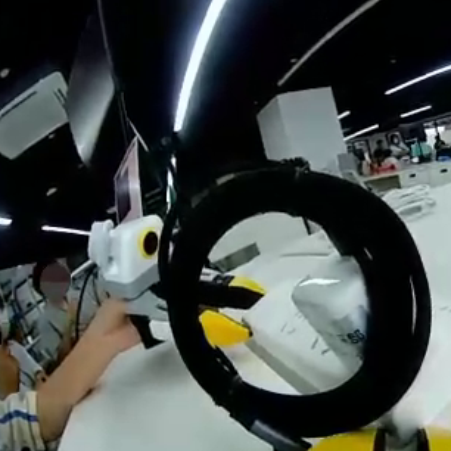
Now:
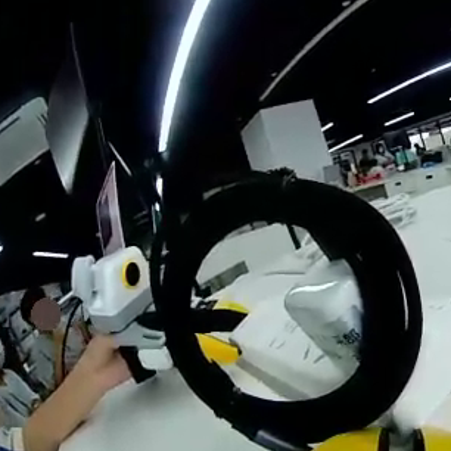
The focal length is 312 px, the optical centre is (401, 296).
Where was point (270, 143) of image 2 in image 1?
[285, 127]
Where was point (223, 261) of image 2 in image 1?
[235, 243]
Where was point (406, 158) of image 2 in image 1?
[420, 151]
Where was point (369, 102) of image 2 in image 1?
[386, 93]
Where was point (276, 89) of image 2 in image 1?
[294, 75]
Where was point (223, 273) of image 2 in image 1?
[234, 254]
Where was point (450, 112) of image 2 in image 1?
out of view
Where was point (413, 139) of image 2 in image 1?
[429, 132]
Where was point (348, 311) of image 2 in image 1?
moved
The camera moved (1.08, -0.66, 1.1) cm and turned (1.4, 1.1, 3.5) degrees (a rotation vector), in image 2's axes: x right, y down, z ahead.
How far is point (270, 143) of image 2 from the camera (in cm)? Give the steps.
In image 1: (285, 127)
Lens distortion: too large to triangulate
Depth ~ 444.6 cm
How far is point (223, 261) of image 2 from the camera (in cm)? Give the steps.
In image 1: (235, 243)
Lens distortion: too large to triangulate
Depth ~ 179.7 cm
